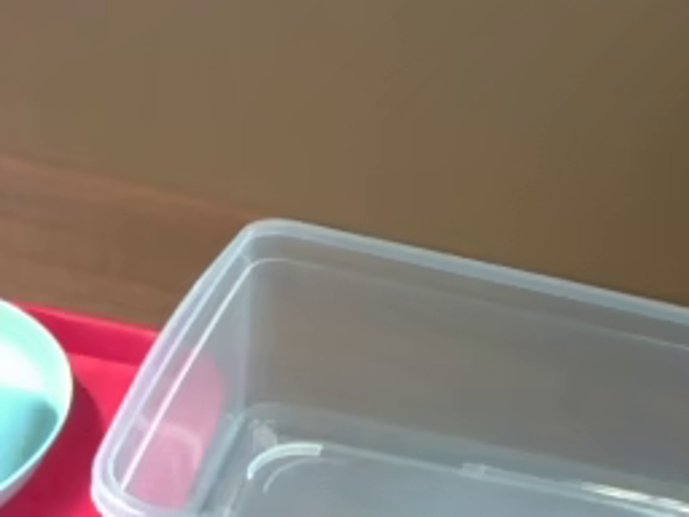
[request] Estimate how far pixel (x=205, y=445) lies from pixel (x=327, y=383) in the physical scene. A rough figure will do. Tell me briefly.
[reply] I'd say 7 centimeters.
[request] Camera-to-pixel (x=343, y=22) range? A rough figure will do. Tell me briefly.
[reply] 56 centimeters from the camera.
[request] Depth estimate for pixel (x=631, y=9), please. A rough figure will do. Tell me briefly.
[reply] Depth: 53 centimeters.
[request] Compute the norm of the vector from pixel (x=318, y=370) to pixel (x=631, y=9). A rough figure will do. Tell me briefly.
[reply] Somewhere around 32 centimeters.
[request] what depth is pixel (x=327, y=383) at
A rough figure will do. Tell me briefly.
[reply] Pixel (x=327, y=383) sits about 39 centimeters away.
